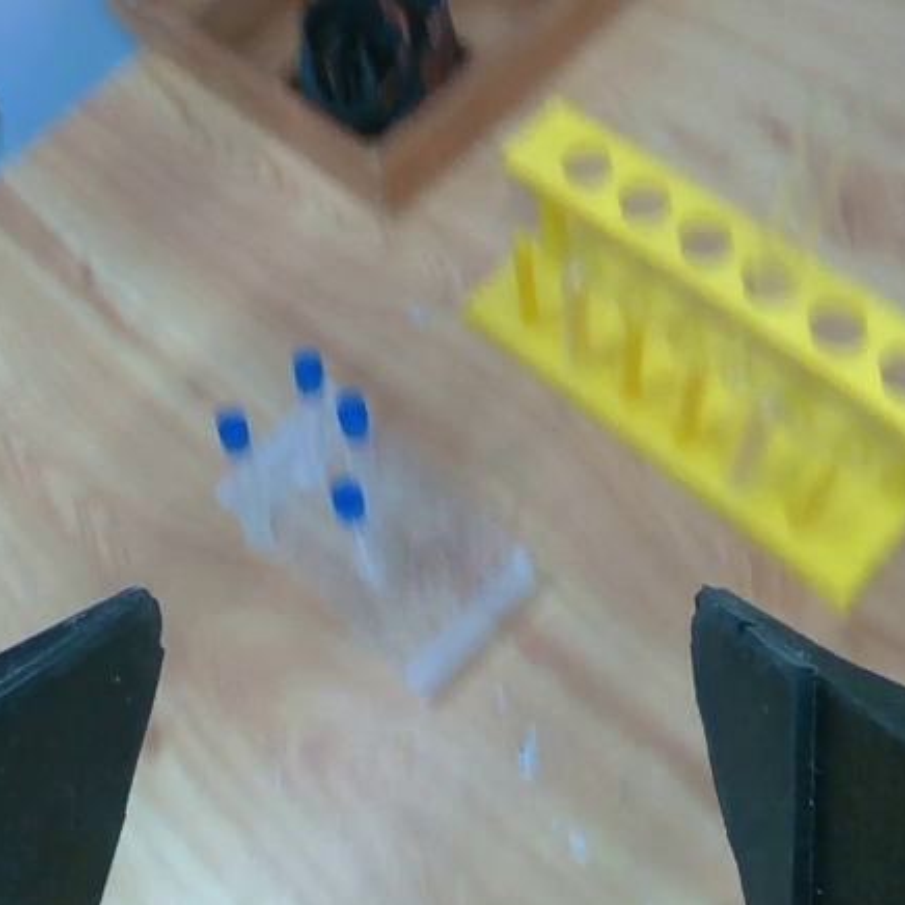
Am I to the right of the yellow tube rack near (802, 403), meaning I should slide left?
No.
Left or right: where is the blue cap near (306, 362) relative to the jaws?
Left.
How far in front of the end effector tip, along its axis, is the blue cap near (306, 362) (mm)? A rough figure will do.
202 mm.
